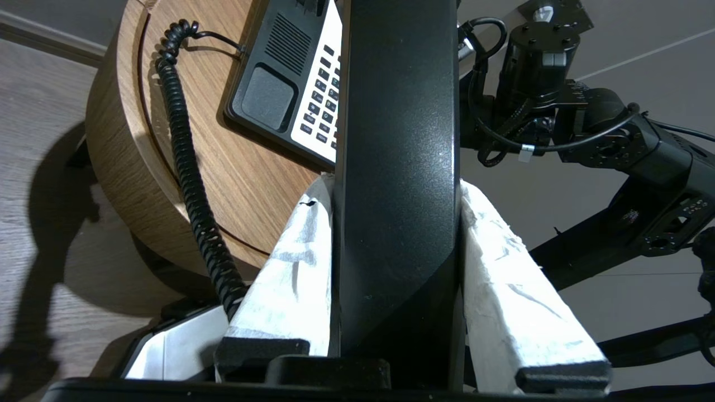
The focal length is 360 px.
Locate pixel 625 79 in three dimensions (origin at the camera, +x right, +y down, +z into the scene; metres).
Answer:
(0.628, -0.298, 0.850)

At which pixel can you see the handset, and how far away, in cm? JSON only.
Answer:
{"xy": [396, 140], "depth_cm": 9.8}

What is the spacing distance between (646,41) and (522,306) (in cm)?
101.1

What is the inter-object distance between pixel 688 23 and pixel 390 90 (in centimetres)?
98.3

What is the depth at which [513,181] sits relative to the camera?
1017 mm

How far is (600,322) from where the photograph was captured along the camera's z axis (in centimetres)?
81.5

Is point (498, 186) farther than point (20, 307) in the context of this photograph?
Yes

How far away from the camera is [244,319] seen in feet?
0.218

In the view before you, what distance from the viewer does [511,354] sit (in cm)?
6.1

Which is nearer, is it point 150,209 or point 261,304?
point 261,304

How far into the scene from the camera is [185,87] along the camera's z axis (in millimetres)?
337

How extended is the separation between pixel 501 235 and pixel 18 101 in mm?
952

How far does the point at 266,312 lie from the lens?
6.6cm

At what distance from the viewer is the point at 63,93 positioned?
75.1 centimetres

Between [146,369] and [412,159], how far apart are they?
0.637 meters

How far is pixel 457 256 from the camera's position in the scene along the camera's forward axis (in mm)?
94

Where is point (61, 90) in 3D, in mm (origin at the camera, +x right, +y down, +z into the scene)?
(-619, -240, 748)
